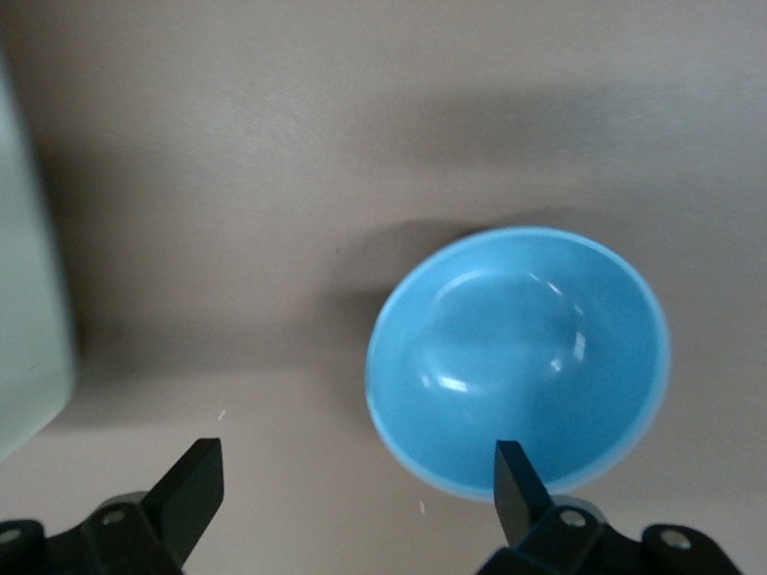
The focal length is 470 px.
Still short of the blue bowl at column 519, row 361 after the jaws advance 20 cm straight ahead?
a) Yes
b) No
b
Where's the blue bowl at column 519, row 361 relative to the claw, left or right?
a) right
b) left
a
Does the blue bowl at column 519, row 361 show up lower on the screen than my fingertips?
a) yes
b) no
b
